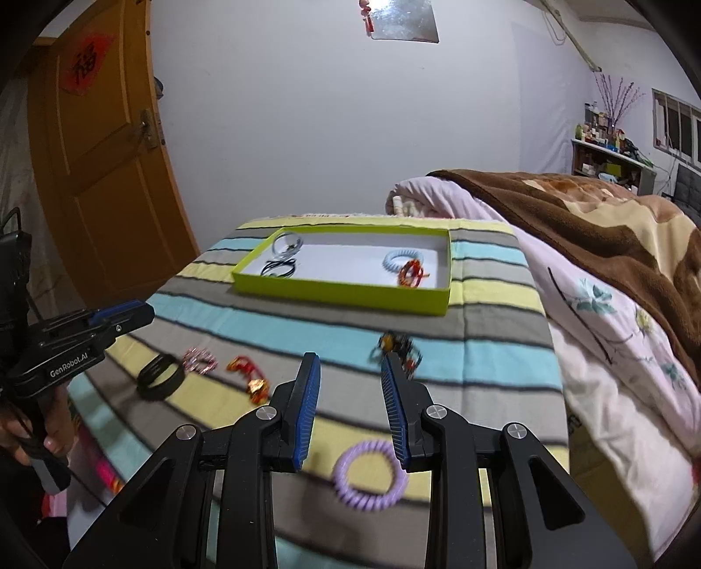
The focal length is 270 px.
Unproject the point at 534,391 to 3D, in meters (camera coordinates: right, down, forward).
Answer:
(0.157, 0.082, 0.177)

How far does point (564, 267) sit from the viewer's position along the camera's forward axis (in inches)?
14.22

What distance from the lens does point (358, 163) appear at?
1.29 m

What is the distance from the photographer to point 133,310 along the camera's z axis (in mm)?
166

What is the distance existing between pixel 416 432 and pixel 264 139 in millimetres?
1390

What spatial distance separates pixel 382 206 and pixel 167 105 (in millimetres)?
1330

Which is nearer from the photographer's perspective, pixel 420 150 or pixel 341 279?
pixel 341 279

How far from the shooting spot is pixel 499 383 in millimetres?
192

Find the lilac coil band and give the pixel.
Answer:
[370,477]

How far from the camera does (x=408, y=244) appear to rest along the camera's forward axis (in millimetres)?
394

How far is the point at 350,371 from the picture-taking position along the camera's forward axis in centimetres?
23.3

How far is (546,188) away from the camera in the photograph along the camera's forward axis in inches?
24.63

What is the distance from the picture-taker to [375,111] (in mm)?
1140

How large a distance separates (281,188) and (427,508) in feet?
4.62

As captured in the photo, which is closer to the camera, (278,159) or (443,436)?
(443,436)

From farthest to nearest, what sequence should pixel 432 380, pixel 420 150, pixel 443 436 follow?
1. pixel 420 150
2. pixel 432 380
3. pixel 443 436

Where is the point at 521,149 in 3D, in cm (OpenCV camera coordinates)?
(116.9, -97.8, 135.5)

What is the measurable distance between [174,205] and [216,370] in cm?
98.1

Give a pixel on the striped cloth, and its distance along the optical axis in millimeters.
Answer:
(482, 355), 219 millimeters
